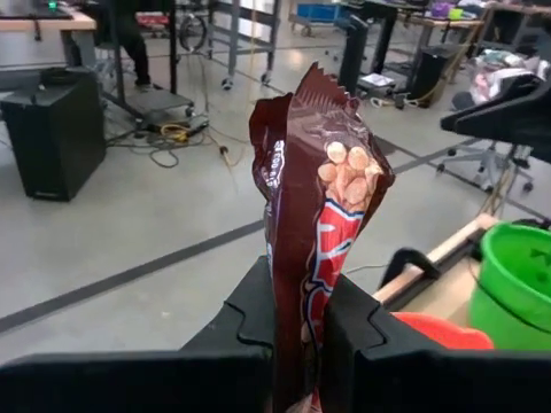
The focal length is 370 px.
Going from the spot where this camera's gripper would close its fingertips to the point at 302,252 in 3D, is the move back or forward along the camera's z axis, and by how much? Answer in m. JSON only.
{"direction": "back", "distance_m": 0.030}

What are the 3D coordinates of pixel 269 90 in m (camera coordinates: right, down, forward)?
(-0.071, -1.245, 3.987)

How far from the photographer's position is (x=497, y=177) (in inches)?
110.10

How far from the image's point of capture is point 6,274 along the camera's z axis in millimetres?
1580

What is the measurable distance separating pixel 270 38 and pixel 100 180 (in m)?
2.56

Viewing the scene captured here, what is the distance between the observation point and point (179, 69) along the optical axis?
3.76 meters

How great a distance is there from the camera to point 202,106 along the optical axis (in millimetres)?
3314

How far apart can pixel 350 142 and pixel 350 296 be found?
34 millimetres

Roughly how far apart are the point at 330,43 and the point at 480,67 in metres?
3.37

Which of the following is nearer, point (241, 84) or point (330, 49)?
point (241, 84)

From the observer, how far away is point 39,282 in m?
1.57

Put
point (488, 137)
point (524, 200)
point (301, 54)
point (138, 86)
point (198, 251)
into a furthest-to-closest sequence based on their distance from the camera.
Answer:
point (301, 54) → point (138, 86) → point (524, 200) → point (198, 251) → point (488, 137)

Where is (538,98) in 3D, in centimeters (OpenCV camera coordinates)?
(19.7, -8.1, 28.6)

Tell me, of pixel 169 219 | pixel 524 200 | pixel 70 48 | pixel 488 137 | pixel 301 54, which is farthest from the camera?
pixel 301 54

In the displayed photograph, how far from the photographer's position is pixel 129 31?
2.79 metres

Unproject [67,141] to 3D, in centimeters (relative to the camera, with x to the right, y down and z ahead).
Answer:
(-110.8, -34.5, 191.9)

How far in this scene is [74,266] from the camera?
1668 mm

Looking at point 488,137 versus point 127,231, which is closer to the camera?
point 488,137

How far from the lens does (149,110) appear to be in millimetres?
2906

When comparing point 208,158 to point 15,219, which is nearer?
point 15,219

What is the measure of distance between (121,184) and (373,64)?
3.28 m

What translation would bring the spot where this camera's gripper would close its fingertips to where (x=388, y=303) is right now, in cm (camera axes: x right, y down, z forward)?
(16.2, 12.4, 44.8)

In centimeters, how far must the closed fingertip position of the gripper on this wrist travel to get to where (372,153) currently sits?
4.3

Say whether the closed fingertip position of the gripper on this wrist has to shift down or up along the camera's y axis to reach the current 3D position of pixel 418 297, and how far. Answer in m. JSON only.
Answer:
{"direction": "down", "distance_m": 0.123}

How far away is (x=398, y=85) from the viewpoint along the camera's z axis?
164.68 inches

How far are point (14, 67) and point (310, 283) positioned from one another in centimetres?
269.6
